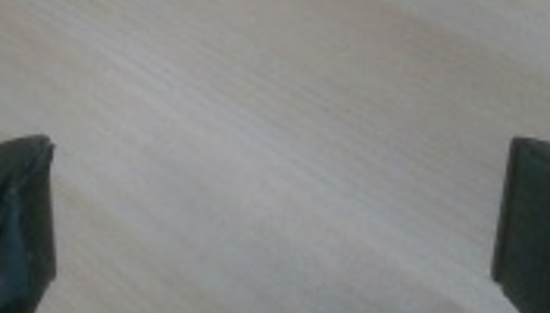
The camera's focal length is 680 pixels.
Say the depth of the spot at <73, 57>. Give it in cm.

16.9

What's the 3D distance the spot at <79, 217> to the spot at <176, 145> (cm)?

2.7

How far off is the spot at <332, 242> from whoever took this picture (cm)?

14.2

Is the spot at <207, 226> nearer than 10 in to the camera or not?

yes

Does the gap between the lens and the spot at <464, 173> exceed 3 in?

yes

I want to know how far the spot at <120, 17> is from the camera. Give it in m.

0.174

